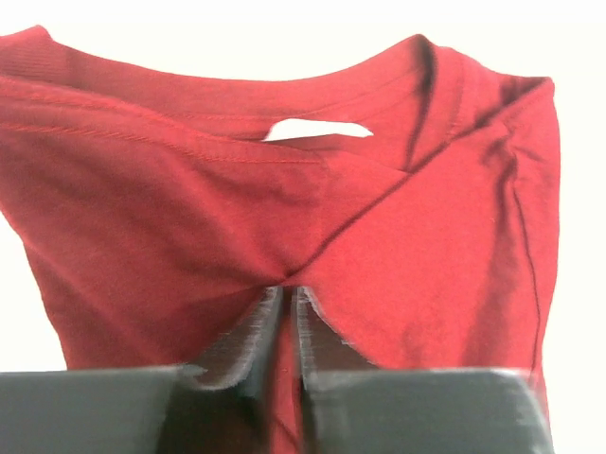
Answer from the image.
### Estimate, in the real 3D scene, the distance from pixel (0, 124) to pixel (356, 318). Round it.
~15 cm

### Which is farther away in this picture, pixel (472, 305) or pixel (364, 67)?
That would be pixel (472, 305).

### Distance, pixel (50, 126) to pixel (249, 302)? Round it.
Straight line: 9 cm.

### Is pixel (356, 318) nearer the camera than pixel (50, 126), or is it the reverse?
Pixel (50, 126) is the nearer one.

